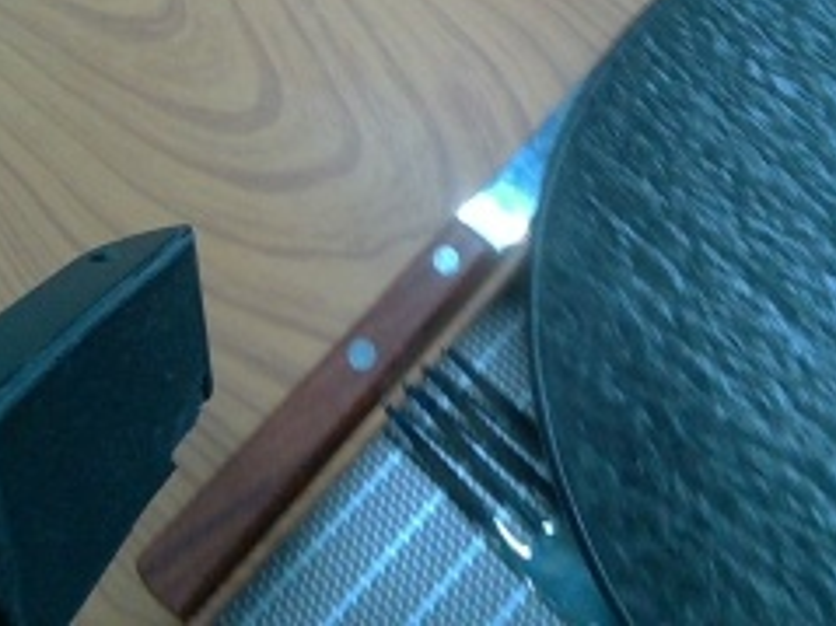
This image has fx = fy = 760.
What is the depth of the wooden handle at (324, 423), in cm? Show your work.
Physical span ~ 1.5 cm
Endpoints: (292, 395), (345, 441)
Span in the image = sqrt((345 - 292)**2 + (441 - 395)**2) = 70 px
Depth = focal length * physical span / span in the image = 760 * 1.5 / 70 = 16.3 cm
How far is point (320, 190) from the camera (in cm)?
18.9
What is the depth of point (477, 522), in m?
0.158
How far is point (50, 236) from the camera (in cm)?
19.3
